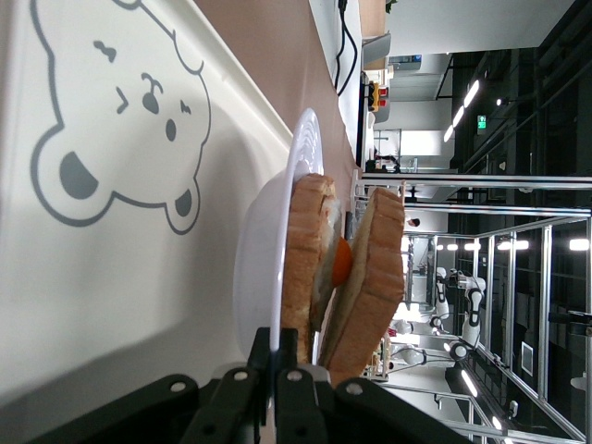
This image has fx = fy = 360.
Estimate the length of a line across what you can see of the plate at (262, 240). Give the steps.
Real size ≈ 12.7 cm
Opposite edges: (243, 353), (305, 110)
Apparent size = √((305 − 243)² + (353 − 110)²) = 251 px
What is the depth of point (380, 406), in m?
0.10
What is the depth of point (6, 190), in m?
0.10
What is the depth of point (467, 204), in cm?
190.0
